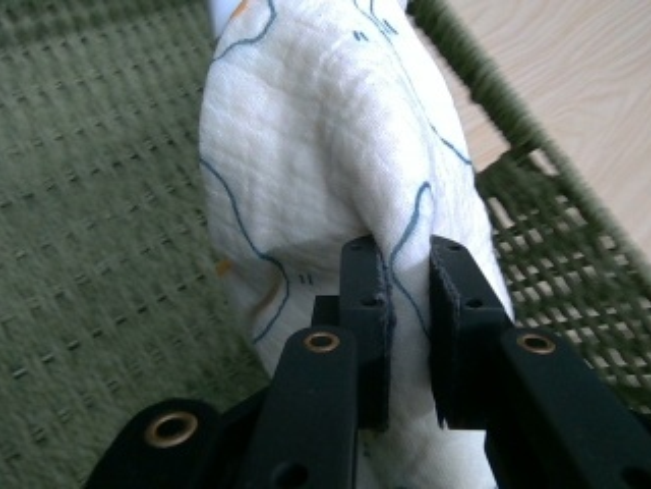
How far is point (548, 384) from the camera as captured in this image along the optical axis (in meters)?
0.058

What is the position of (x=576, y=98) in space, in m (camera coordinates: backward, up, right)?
(-0.378, 0.131, 0.226)

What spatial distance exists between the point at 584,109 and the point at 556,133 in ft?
0.172

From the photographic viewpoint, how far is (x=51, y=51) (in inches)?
10.28

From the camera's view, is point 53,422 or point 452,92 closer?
point 53,422

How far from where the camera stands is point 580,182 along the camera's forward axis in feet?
0.581

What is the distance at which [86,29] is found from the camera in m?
0.272

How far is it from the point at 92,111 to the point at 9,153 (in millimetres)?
46

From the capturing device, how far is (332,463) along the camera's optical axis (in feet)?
0.159

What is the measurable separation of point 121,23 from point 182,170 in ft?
0.342

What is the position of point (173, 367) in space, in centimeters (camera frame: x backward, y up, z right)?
(-22.3, -6.0, -7.4)

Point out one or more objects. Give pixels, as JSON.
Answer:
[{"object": "cloth", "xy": [338, 153]}]

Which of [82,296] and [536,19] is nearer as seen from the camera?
[82,296]

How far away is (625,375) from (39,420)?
274mm

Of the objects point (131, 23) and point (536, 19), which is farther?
point (536, 19)

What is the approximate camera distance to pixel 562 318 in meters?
0.223

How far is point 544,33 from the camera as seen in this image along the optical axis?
1.303 feet

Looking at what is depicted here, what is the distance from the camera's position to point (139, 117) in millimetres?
262
